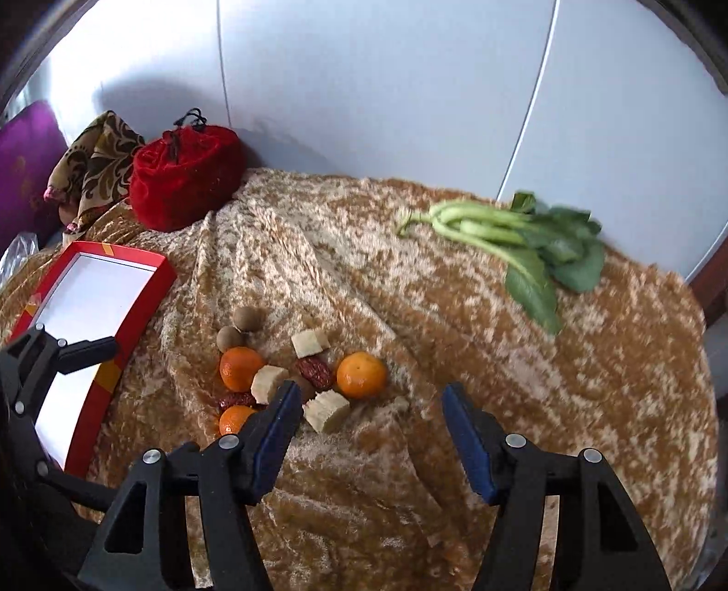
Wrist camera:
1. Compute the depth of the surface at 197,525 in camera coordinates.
11.5 centimeters
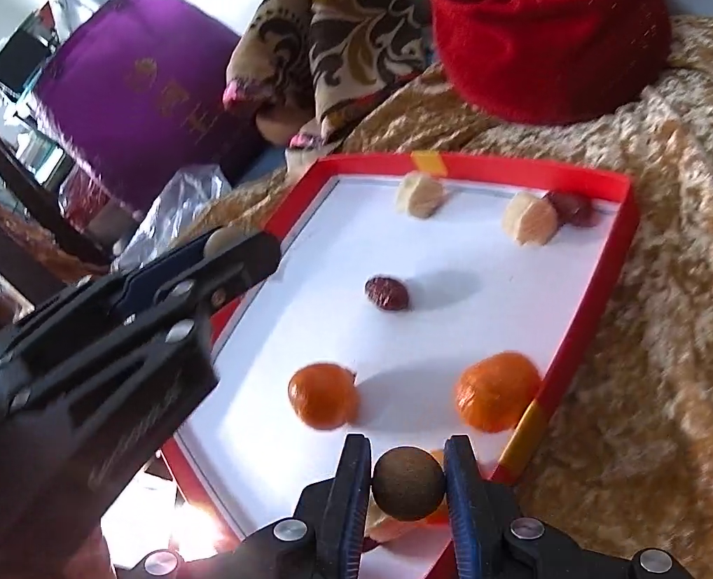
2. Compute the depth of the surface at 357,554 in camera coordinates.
7.4 centimeters
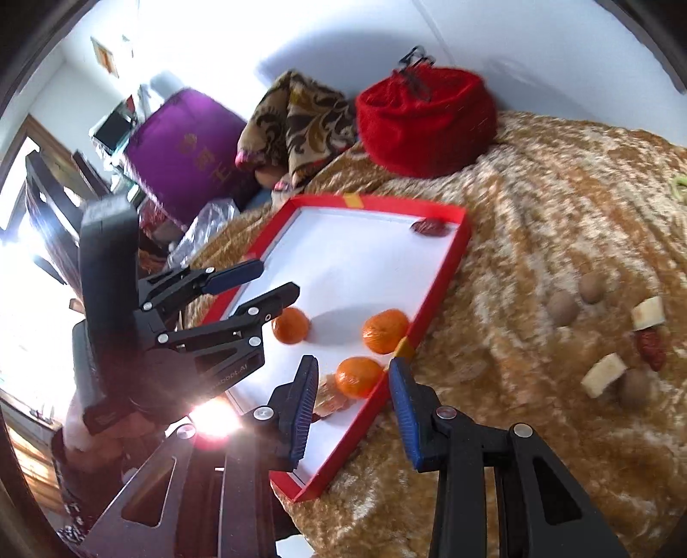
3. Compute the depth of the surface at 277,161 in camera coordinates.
40.5 centimeters
